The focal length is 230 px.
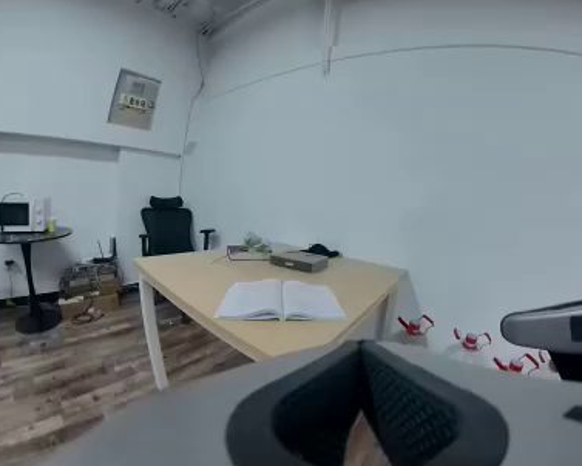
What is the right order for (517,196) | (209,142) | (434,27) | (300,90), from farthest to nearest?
1. (209,142)
2. (300,90)
3. (434,27)
4. (517,196)

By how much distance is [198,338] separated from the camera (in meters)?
1.743

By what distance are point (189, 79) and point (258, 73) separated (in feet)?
3.618

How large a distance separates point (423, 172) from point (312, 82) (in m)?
1.077

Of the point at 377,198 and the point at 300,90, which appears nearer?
the point at 377,198

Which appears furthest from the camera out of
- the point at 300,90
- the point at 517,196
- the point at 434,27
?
the point at 300,90

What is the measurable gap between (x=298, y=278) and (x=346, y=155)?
33.83 inches

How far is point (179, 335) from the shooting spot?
175.2cm

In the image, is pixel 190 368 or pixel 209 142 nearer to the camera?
pixel 190 368

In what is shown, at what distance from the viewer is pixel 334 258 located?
4.540 ft

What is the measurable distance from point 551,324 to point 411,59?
1.608 m

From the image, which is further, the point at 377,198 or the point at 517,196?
the point at 377,198

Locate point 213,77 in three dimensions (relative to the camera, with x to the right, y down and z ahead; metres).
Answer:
(-0.943, -1.712, 2.389)

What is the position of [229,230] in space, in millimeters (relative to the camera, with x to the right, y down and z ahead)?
(-564, -21, 2174)

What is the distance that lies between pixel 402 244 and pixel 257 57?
211.8 centimetres

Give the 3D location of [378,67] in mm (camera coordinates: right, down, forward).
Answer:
(507, -1077, 1226)

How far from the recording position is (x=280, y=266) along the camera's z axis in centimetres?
114.5

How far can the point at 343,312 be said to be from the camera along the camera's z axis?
2.231ft

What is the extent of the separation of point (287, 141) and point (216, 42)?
1997 millimetres

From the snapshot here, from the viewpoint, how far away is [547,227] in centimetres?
68.4

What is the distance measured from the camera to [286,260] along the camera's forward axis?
112.6cm

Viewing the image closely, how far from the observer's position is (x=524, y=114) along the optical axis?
2.359ft

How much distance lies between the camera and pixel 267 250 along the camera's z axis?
4.075ft
